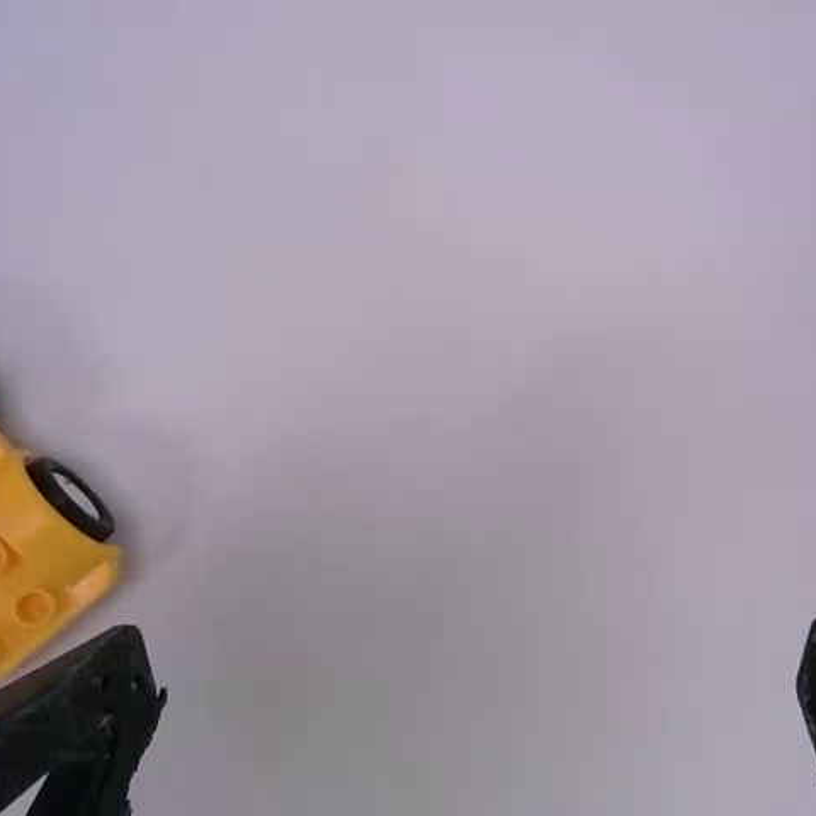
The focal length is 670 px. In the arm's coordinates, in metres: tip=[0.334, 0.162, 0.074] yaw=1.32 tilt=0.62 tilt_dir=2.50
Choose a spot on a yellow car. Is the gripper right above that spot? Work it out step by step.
Yellow car: pixel (19, 556)
Where the gripper would land: (381, 574)
Gap right in the picture: about -0.089 m
Gap up in the picture: about 0.010 m
Picture right, in the arm's axes = (cos(yaw), sin(yaw)) = (cos(1.32), sin(1.32)) = (0.248, 0.969)
Picture up, in the arm's axes = (-sin(yaw), cos(yaw)) = (-0.969, 0.248)
Move = gap right * picture right + gap up * picture up = -0.089 * (0.248, 0.969) + 0.010 * (-0.969, 0.248) = (-0.032, -0.084) m
Goal = tip + move = (0.334, 0.162) + (-0.032, -0.084) = (0.302, 0.078) m
Distance to move = sqrt((-0.032)^2 + (-0.084)^2) = 0.090 m
Lined up (within 0.02 m)? 0.090 >= 0.02, so no
